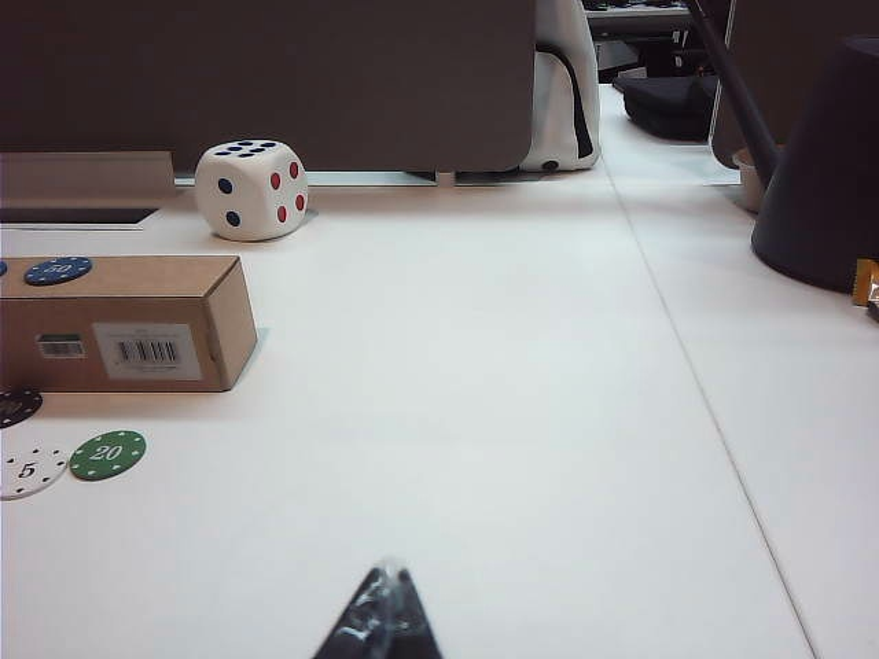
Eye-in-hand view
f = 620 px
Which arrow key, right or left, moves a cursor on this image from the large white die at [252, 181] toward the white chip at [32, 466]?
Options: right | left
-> left
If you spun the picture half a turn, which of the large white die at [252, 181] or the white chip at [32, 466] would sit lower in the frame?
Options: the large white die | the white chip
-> the large white die
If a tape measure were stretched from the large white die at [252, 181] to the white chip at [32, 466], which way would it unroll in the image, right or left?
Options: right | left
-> left
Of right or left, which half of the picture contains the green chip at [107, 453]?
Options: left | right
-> left
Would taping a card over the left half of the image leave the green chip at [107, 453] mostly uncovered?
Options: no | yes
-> no
